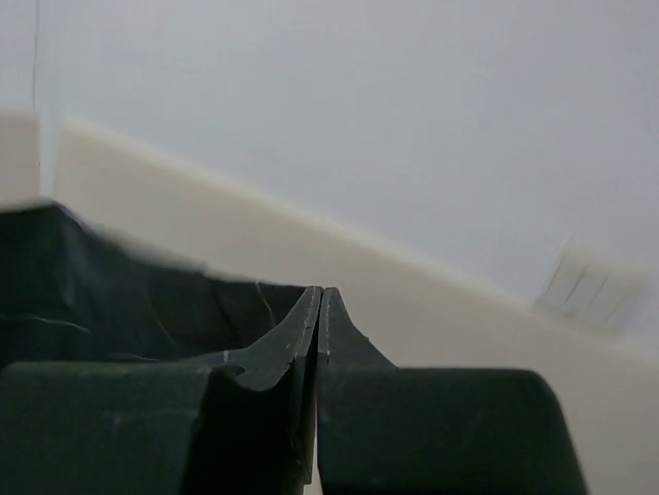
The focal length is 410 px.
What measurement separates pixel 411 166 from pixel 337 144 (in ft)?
0.334

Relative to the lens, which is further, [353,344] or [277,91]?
[277,91]

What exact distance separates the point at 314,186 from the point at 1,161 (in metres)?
0.538

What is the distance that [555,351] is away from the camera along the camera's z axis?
474 millimetres

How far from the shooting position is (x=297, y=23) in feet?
1.692

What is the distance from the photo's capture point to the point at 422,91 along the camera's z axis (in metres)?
0.478

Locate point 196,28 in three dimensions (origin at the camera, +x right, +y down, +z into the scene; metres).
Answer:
(-0.202, -0.306, 0.568)

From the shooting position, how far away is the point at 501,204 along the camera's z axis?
18.70 inches

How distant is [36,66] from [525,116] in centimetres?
78.6

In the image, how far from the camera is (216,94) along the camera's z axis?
0.578 meters

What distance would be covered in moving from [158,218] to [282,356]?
631 millimetres

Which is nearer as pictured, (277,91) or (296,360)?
(296,360)

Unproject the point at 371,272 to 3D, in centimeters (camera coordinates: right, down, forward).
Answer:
(4.3, 3.7, 53.5)

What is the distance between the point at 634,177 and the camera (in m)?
0.423

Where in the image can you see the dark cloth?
[102,279]

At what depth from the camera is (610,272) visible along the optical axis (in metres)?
0.450

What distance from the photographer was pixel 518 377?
0.034m

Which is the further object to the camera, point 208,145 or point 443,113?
point 208,145
